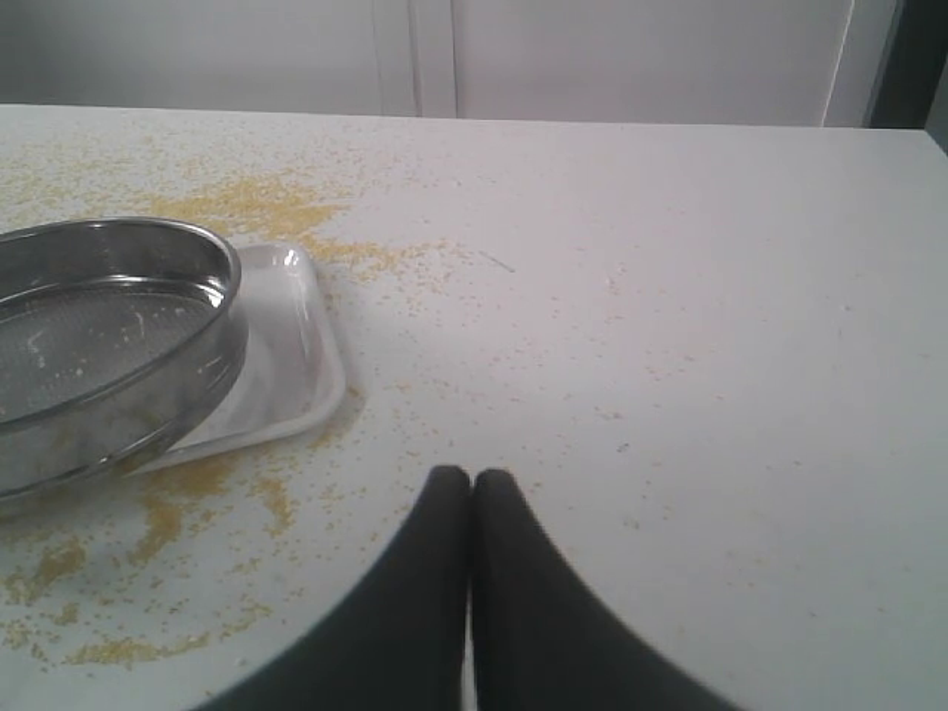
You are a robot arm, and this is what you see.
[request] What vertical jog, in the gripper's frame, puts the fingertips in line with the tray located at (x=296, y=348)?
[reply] In the gripper's frame, the vertical correction needed to align with the tray located at (x=296, y=348) is 8.8 centimeters down.
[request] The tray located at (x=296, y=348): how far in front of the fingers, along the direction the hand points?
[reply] The forward distance from the fingertips along the tool axis to the tray located at (x=296, y=348) is 29.0 centimeters.
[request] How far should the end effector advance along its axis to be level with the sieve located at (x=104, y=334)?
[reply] Along the gripper's pointing direction, the sieve located at (x=104, y=334) lies ahead of the fingertips by 30.2 centimeters.
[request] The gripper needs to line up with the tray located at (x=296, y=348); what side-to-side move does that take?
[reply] The side offset from the fingertips to the tray located at (x=296, y=348) works out to 9.7 centimeters to the left.
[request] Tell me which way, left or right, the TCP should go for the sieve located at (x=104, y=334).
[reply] To reach the sieve located at (x=104, y=334), the hand has to go left.
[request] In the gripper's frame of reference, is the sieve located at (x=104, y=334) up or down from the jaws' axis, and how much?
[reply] For the arm to point straight at the sieve located at (x=104, y=334), its up/down shift in the gripper frame is 8.3 centimeters down.
